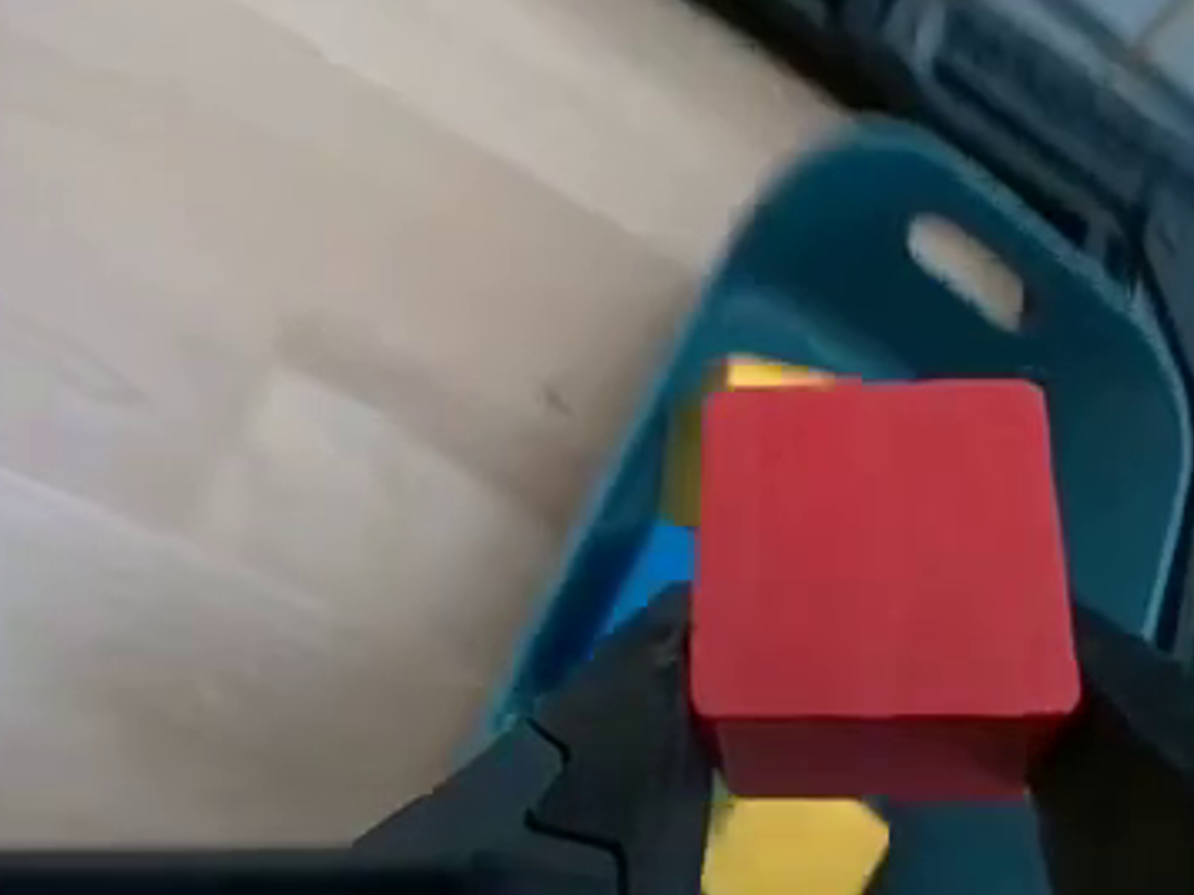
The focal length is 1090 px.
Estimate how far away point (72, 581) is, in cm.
17.3
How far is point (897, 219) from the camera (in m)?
0.22
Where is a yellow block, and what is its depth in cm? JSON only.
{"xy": [796, 853], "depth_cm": 18.7}
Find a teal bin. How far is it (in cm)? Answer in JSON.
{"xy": [826, 300], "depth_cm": 24.4}
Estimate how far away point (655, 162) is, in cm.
24.3
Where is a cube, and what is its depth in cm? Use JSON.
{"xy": [883, 685], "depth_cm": 8.0}
